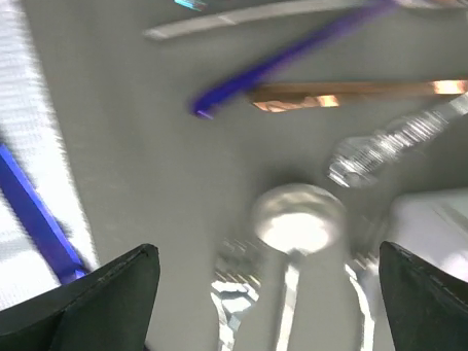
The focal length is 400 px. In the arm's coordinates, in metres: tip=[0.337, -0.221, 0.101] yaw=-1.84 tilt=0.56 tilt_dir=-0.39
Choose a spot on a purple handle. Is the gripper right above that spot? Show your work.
Purple handle: pixel (244, 81)
Going straight down, the gripper lands at: (258, 190)
Offset right in the image ≈ -0.006 m
Offset up in the image ≈ 0.060 m
Image right, in the arm's axes = (cos(yaw), sin(yaw)) = (cos(-1.84), sin(-1.84)) = (-0.266, -0.964)
Image up, in the arm's axes = (-sin(yaw), cos(yaw)) = (0.964, -0.266)
Move = offset right · image right + offset up · image up = -0.006 · (-0.266, -0.964) + 0.060 · (0.964, -0.266) = (0.059, -0.010) m
Target = tip + move = (0.337, -0.221) + (0.059, -0.010) = (0.396, -0.231) m
Length of the move = √(0.059² + (-0.010)²) = 0.060 m
Lined up (within 0.02 m)? 0.060 ≥ 0.02, so no
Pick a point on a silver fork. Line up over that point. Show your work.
Silver fork: pixel (235, 287)
Going straight down, the gripper lands at: (258, 190)
Offset right in the image ≈ -0.015 m
Offset up in the image ≈ -0.063 m
Image right, in the arm's axes = (cos(yaw), sin(yaw)) = (cos(-1.84), sin(-1.84)) = (-0.266, -0.964)
Image up, in the arm's axes = (-sin(yaw), cos(yaw)) = (0.964, -0.266)
Move = offset right · image right + offset up · image up = -0.015 · (-0.266, -0.964) + (-0.063) · (0.964, -0.266) = (-0.057, 0.031) m
Target = tip + move = (0.337, -0.221) + (-0.057, 0.031) = (0.280, -0.190) m
Length of the move = √((-0.057)² + 0.031²) = 0.065 m
Lined up before the move (within 0.02 m)? 0.065 ≥ 0.02, so no
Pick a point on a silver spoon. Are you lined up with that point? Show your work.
Silver spoon: pixel (296, 216)
Going straight down, the gripper lands at: (258, 190)
Offset right in the image ≈ 0.021 m
Offset up in the image ≈ -0.011 m
Image right, in the arm's axes = (cos(yaw), sin(yaw)) = (cos(-1.84), sin(-1.84)) = (-0.266, -0.964)
Image up, in the arm's axes = (-sin(yaw), cos(yaw)) = (0.964, -0.266)
Move = offset right · image right + offset up · image up = 0.021 · (-0.266, -0.964) + (-0.011) · (0.964, -0.266) = (-0.016, -0.017) m
Target = tip + move = (0.337, -0.221) + (-0.016, -0.017) = (0.321, -0.238) m
Length of the move = √((-0.016)² + (-0.017)²) = 0.023 m
Lined up (within 0.02 m)? 0.023 ≥ 0.02, so no
